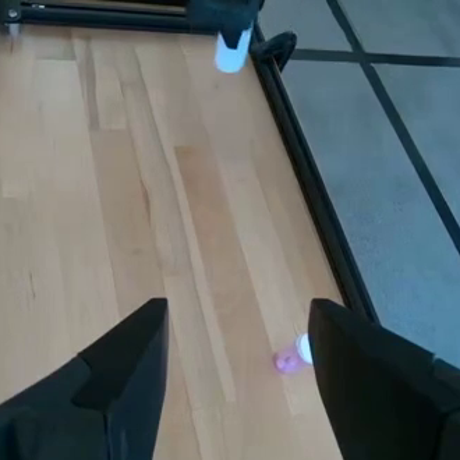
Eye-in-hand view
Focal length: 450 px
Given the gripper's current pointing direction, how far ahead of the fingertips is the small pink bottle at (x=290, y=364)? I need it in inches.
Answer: Approximately 10.7 in.
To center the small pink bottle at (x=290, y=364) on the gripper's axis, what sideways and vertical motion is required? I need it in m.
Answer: 0.086 m right, then 0.206 m down.
